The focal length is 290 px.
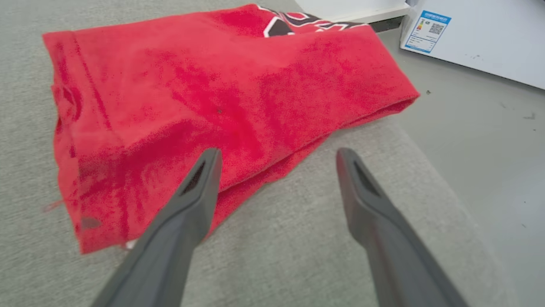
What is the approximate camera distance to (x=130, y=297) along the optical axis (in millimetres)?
61

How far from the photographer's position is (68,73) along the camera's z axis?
0.543ft

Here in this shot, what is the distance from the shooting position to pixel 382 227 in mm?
76

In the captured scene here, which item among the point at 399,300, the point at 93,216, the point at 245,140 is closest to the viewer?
the point at 399,300

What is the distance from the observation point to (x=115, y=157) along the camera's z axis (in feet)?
0.438

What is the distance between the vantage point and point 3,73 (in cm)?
19.0

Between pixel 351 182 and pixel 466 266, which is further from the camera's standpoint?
pixel 466 266

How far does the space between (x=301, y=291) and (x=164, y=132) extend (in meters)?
0.105

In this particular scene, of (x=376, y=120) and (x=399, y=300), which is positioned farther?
(x=376, y=120)

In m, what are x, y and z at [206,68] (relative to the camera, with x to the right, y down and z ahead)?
(-0.041, -0.053, 0.175)

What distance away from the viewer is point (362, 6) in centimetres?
77.5

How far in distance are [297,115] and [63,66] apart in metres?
0.145

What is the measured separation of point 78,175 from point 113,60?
0.267 feet

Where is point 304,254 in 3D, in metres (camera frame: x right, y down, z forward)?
(0.016, 0.052, 0.152)

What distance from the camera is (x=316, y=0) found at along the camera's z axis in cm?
69.7

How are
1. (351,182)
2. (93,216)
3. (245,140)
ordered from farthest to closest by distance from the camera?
(245,140), (93,216), (351,182)

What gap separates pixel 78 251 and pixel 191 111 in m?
0.089

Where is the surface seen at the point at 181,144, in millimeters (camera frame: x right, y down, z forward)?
(-48, -5, 151)

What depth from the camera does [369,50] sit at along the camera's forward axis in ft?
0.665

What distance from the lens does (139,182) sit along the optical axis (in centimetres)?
13.8

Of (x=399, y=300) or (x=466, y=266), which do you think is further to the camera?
(x=466, y=266)

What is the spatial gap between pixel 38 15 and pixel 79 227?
0.217m

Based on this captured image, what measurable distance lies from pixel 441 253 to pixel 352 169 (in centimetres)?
10.1
